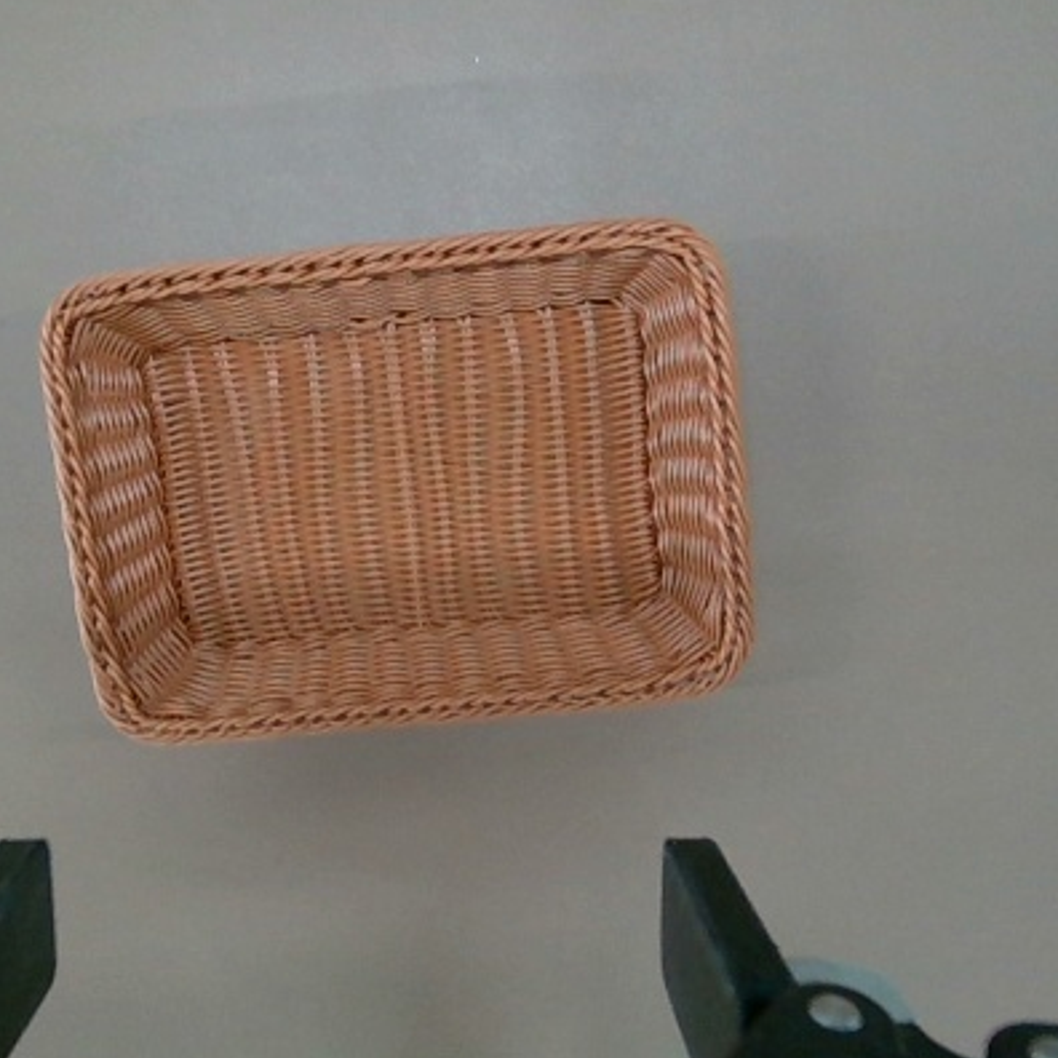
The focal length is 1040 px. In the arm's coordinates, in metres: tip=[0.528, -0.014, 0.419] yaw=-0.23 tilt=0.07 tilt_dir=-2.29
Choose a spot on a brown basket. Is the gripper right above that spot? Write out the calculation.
Brown basket: at (420, 479)
Where the gripper would land: (432, 469)
Gap right in the picture ≈ -0.007 m
Gap up in the picture ≈ -0.006 m
Picture right, in the arm's axes = (cos(yaw), sin(yaw)) = (cos(-0.23), sin(-0.23)) = (0.974, -0.228)
Picture up, in the arm's axes = (-sin(yaw), cos(yaw)) = (0.228, 0.974)
Move = gap right * picture right + gap up * picture up = -0.007 * (0.974, -0.228) + (-0.006) * (0.228, 0.974) = (-0.008, -0.004) m
New position = tip + move = (0.528, -0.014) + (-0.008, -0.004) = (0.520, -0.018) m
Length of the move = sqrt((-0.008)^2 + (-0.004)^2) = 0.009 m
Lined up (within 0.02 m)? 0.009 < 0.02, so yes
